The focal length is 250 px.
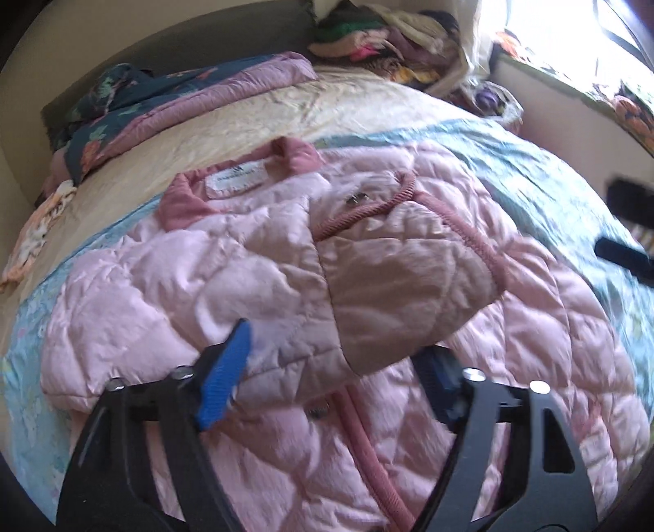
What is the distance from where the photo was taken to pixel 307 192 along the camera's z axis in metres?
0.230

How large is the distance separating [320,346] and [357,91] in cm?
85.3

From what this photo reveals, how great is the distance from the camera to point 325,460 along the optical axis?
0.112 metres

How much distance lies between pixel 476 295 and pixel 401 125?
527 mm

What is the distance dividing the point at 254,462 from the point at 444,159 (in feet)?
1.100

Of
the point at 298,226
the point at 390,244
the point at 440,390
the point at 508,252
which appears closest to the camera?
the point at 440,390

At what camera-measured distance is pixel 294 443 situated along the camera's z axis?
0.397ft

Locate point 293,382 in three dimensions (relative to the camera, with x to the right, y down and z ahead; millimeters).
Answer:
(-14, 51, 97)

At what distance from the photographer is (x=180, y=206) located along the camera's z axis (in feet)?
0.890

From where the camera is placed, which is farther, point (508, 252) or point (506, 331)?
point (508, 252)

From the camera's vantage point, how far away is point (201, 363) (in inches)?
2.93

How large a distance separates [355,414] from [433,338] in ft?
0.275

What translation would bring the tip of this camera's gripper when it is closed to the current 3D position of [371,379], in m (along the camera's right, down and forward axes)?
(0.028, 0.039, 0.013)

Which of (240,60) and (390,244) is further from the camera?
(240,60)

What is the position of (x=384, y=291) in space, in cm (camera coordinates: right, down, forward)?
(2.2, 1.2, 9.6)

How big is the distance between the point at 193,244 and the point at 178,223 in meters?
0.124

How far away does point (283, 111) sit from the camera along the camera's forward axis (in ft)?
2.011

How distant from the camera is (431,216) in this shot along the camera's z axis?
0.337ft

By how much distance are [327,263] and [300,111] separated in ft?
2.036

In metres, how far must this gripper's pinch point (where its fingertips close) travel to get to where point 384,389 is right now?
0.058

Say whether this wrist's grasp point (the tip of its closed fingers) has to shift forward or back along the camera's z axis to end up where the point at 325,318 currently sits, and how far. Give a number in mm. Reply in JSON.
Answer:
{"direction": "back", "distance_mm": 25}

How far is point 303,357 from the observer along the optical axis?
0.323 feet

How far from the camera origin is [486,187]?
0.305 meters

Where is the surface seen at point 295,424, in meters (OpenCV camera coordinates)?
(-0.019, 0.100, 0.130)

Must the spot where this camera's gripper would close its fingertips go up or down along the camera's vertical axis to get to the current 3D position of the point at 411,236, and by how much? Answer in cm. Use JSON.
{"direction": "up", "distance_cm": 4.5}

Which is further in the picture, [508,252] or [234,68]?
[234,68]

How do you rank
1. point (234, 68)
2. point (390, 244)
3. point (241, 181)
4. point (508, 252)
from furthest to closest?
point (234, 68) → point (241, 181) → point (508, 252) → point (390, 244)
